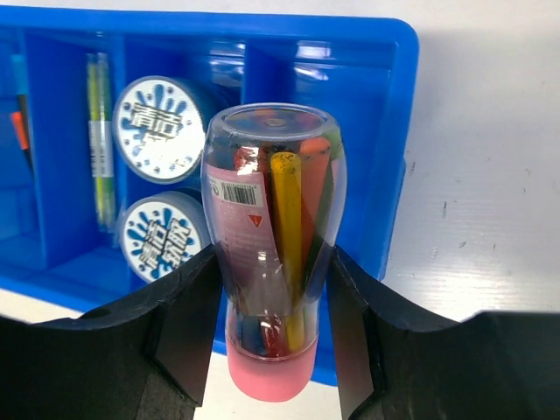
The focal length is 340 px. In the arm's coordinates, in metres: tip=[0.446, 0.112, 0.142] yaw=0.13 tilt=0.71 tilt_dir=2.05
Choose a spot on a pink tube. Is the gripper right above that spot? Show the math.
Pink tube: pixel (272, 227)
Spot straight below the gripper: (274, 251)
Error right in the image: about 0.012 m
Error up in the image: about 0.021 m
Image right, in the arm's axes = (cos(yaw), sin(yaw)) = (cos(0.13), sin(0.13)) = (0.992, 0.130)
Image up, in the arm's axes = (-sin(yaw), cos(yaw)) = (-0.130, 0.992)
Move = error right * image right + error up * image up = 0.012 * (0.992, 0.130) + 0.021 * (-0.130, 0.992) = (0.009, 0.022) m
New position = tip + move = (0.446, 0.112) + (0.009, 0.022) = (0.455, 0.134) m
Distance to move = sqrt(0.009^2 + 0.022^2) = 0.024 m
Lined up (within 0.02 m)? 0.024 >= 0.02, so no
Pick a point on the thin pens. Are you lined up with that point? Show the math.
Thin pens: pixel (99, 141)
Spot straight below the gripper: (274, 251)
Error right in the image: about -0.192 m
Error up in the image: about 0.044 m
Image right, in the arm's axes = (cos(yaw), sin(yaw)) = (cos(0.13), sin(0.13)) = (0.992, 0.130)
Image up, in the arm's axes = (-sin(yaw), cos(yaw)) = (-0.130, 0.992)
Move = error right * image right + error up * image up = -0.192 * (0.992, 0.130) + 0.044 * (-0.130, 0.992) = (-0.196, 0.019) m
New position = tip + move = (0.446, 0.112) + (-0.196, 0.019) = (0.250, 0.131) m
Distance to move = sqrt((-0.196)^2 + 0.019^2) = 0.197 m
Lined up (within 0.02 m)? 0.197 >= 0.02, so no
